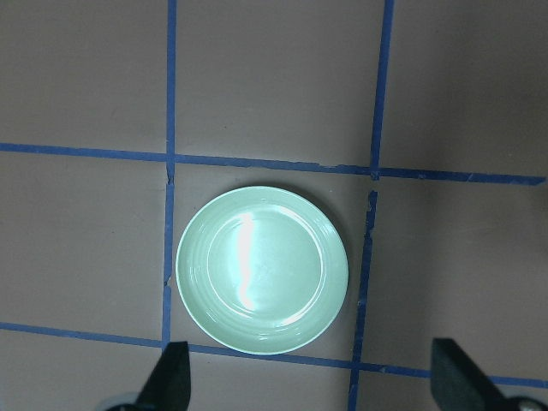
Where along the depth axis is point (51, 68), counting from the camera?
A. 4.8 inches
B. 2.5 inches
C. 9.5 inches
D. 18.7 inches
D

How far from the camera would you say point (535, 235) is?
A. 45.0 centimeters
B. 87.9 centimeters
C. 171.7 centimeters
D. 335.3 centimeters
A

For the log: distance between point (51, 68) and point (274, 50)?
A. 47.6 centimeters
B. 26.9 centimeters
B

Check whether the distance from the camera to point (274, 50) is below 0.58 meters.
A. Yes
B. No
A

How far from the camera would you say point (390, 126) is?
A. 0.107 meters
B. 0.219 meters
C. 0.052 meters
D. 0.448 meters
D

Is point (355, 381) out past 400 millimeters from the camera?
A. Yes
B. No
A

